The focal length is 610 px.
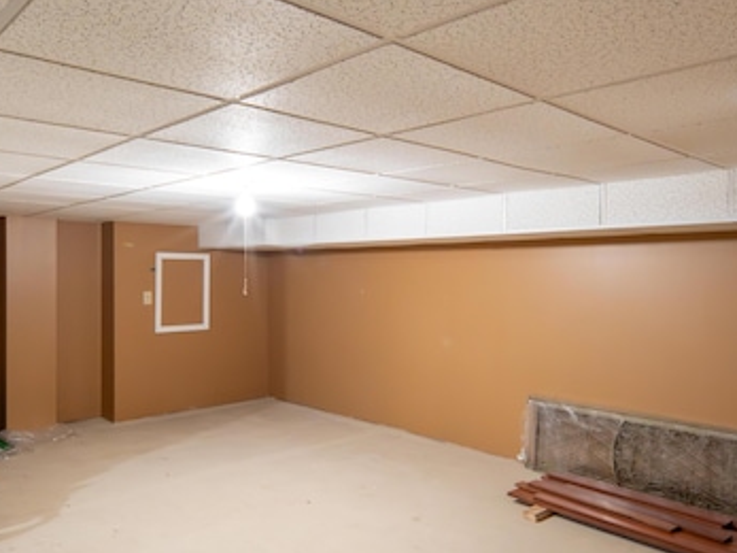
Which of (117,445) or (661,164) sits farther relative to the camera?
(117,445)

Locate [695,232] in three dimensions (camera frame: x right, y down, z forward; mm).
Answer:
(2146, -291, 4139)

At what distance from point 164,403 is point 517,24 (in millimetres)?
6061

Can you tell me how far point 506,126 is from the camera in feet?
8.02

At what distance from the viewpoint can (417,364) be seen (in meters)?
5.97

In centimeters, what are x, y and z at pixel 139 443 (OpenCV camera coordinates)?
(-211, 152, 556)

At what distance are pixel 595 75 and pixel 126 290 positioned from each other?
5497 millimetres

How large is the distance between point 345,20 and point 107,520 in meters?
3.62

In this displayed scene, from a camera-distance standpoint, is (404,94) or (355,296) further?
(355,296)

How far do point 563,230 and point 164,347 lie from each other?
4.38 metres

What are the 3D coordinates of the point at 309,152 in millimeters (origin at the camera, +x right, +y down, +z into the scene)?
(-285, -584, 2852)

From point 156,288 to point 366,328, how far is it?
230 cm

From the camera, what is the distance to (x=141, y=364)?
252 inches

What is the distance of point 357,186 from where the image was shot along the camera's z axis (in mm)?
3949

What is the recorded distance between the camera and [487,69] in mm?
1786

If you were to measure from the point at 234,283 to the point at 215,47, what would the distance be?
229 inches

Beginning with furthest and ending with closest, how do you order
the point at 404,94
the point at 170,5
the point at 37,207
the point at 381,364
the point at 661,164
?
1. the point at 381,364
2. the point at 37,207
3. the point at 661,164
4. the point at 404,94
5. the point at 170,5

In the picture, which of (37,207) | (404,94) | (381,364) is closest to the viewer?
(404,94)

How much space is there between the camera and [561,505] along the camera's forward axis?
4.02 m

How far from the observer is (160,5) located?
132 cm

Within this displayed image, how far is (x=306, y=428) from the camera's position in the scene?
20.3ft

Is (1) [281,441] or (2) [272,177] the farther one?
(1) [281,441]

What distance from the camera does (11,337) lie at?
18.5ft
